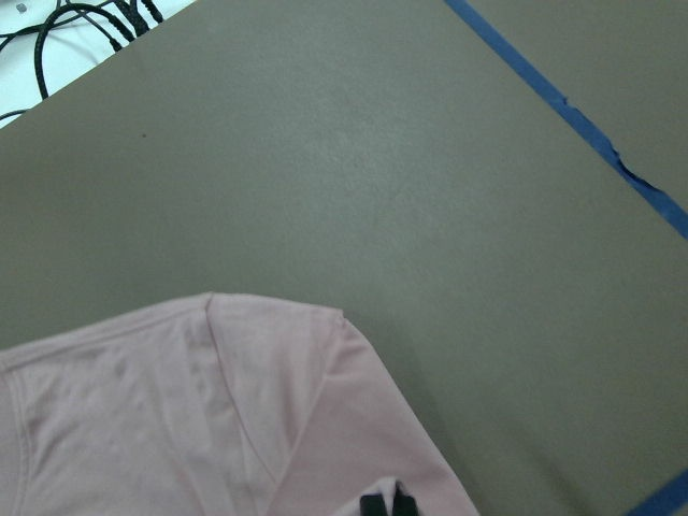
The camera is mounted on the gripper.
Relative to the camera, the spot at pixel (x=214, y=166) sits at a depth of 31.1 centimetres.
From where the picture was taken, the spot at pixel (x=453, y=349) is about 24.8 centimetres away.
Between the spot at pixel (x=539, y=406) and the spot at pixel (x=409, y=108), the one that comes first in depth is the spot at pixel (x=539, y=406).
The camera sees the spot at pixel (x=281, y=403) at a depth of 25.2 centimetres.
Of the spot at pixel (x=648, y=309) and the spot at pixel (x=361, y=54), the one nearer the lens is the spot at pixel (x=648, y=309).
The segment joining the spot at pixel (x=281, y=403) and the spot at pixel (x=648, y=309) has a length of 18.6 centimetres.
